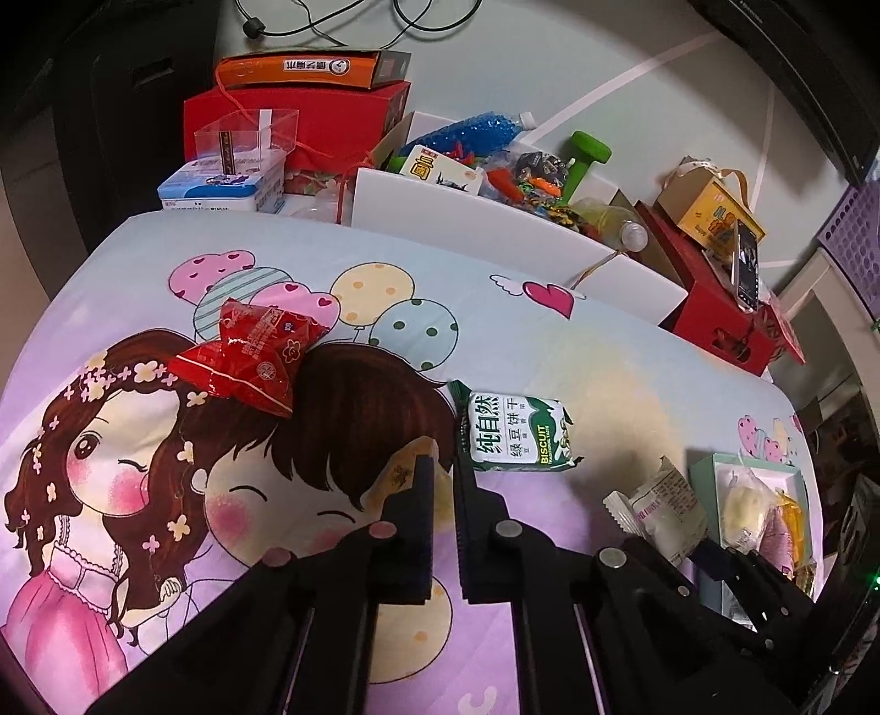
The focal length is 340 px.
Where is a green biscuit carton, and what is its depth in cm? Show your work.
Pixel: (517, 433)
Edges: (515, 395), (515, 470)
Apparent size = 470 - 395 = 75 px
Real size ≈ 4.3 cm
Depth = focal length · real size / apparent size = 340 · 4.3 / 75 = 19.5 cm
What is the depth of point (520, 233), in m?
0.308
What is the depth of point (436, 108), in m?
0.447
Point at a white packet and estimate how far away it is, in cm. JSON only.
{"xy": [664, 512], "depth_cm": 14.5}
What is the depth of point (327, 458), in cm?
16.6
